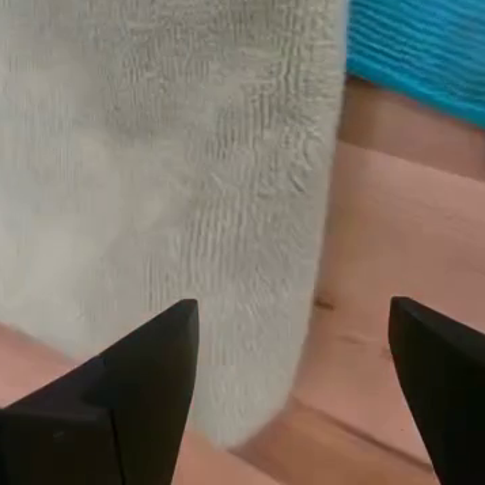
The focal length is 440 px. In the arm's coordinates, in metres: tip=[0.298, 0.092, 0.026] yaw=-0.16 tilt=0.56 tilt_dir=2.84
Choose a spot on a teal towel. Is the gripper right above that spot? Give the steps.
Teal towel: at (470, 52)
Where the gripper would land: (350, 276)
Offset right in the image ≈ 0.027 m
Offset up in the image ≈ 0.063 m
Image right, in the arm's axes = (cos(yaw), sin(yaw)) = (cos(-0.16), sin(-0.16)) = (0.987, -0.159)
Image up, in the arm's axes = (-sin(yaw), cos(yaw)) = (0.159, 0.987)
Move = offset right × image right + offset up × image up = 0.027 × (0.987, -0.159) + 0.063 × (0.159, 0.987) = (0.037, 0.058) m
New position = tip + move = (0.298, 0.092) + (0.037, 0.058) = (0.335, 0.150) m
Distance to move = √(0.037² + 0.058²) = 0.069 m
Lined up (within 0.02 m)? 0.069 ≥ 0.02, so no
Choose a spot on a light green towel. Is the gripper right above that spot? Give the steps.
Light green towel: at (135, 110)
Where the gripper would land: (350, 276)
Offset right in the image ≈ -0.080 m
Offset up in the image ≈ 0.050 m
Image right, in the arm's axes = (cos(yaw), sin(yaw)) = (cos(-0.16), sin(-0.16)) = (0.987, -0.159)
Image up, in the arm's axes = (-sin(yaw), cos(yaw)) = (0.159, 0.987)
Move = offset right × image right + offset up × image up = -0.080 × (0.987, -0.159) + 0.050 × (0.159, 0.987) = (-0.071, 0.062) m
New position = tip + move = (0.298, 0.092) + (-0.071, 0.062) = (0.227, 0.154) m
Distance to move = √((-0.071)² + 0.062²) = 0.094 m
Lined up (within 0.02 m)? 0.094 ≥ 0.02, so no
